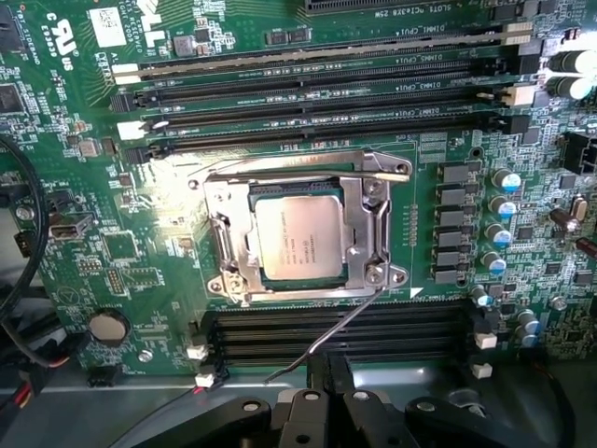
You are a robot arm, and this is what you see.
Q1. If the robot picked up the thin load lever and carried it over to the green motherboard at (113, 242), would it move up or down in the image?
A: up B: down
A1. A

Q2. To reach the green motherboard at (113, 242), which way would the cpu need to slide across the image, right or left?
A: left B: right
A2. A

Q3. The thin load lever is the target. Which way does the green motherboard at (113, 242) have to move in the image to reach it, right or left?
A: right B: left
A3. A

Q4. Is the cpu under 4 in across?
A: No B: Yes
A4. B

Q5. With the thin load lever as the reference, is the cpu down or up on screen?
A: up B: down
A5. A

